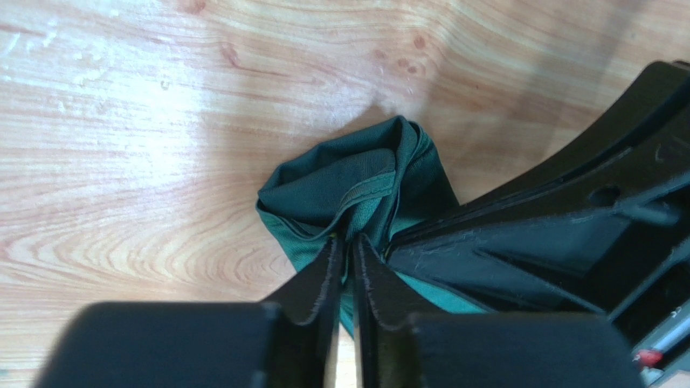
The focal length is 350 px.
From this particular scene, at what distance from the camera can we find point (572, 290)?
128 millimetres

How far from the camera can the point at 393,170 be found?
0.453 feet

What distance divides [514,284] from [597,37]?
0.14 meters

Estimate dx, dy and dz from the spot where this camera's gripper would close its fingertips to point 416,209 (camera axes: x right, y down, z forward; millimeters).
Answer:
(32, -13, 14)

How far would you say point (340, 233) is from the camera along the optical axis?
0.458 ft

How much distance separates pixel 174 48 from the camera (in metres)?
0.12

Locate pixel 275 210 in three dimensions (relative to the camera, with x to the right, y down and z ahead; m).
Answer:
(-0.031, 0.006, 0.148)

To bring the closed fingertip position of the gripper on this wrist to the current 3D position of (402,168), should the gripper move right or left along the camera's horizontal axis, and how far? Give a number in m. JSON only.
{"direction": "right", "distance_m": 0.022}

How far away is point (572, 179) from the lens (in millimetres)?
123

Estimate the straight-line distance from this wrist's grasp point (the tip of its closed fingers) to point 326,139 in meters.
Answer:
0.05

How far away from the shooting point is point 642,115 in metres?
0.11

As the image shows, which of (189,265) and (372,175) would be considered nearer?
(372,175)

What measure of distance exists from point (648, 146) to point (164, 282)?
0.19 m

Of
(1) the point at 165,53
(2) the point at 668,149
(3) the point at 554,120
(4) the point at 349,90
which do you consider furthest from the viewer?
(3) the point at 554,120

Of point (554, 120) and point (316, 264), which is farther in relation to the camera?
point (554, 120)

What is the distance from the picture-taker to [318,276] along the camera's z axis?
9.5 centimetres

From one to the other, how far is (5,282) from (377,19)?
0.601 feet

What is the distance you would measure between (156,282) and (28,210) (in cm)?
5.4

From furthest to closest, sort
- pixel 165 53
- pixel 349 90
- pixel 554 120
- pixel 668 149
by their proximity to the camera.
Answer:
pixel 554 120
pixel 349 90
pixel 165 53
pixel 668 149

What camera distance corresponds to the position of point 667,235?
0.11 m

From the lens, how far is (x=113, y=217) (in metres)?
0.14

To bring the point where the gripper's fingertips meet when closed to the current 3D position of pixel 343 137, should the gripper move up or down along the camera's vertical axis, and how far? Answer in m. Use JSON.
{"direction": "up", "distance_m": 0.045}

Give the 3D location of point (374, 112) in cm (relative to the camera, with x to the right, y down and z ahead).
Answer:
(1.1, -3.8, 15.6)

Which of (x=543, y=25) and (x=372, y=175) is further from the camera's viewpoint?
(x=543, y=25)

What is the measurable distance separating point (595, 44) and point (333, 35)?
13.7 cm

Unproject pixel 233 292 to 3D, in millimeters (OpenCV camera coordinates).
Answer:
(-57, 47, 171)

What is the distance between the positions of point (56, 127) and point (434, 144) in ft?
0.51
